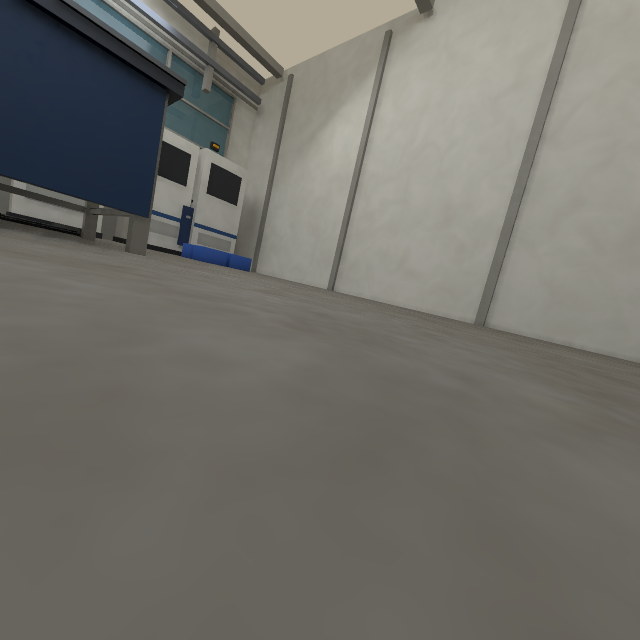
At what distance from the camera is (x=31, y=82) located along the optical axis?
986 millimetres

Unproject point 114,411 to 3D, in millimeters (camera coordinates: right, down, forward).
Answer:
(-64, 28, 88)

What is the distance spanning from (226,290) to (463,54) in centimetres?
495.0

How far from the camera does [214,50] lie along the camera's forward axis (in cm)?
517.1

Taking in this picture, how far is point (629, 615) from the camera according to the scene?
5.8 centimetres

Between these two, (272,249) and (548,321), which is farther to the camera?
(272,249)

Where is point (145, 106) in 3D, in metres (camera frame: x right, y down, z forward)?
(-0.763, -0.934, 1.234)

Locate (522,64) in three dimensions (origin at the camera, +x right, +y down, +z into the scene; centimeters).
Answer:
(229.5, -289.6, 319.8)

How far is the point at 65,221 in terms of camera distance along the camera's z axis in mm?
3669

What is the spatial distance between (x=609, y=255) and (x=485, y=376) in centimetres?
358.8

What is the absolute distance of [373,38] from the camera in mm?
4493

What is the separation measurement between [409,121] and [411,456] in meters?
5.037

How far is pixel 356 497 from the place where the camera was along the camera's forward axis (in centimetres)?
7.4

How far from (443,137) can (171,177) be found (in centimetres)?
410.2

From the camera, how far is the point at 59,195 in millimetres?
3557

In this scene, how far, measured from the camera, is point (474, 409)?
6.68 inches

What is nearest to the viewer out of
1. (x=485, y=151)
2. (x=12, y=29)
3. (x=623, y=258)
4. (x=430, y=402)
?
(x=430, y=402)

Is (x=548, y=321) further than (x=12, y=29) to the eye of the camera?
Yes

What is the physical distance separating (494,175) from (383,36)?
3088mm

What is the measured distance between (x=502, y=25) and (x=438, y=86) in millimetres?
806

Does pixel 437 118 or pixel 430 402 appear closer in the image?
pixel 430 402

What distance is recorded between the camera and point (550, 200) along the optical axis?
9.775 feet

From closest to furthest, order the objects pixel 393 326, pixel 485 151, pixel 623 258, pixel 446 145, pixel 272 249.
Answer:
pixel 393 326, pixel 623 258, pixel 485 151, pixel 446 145, pixel 272 249
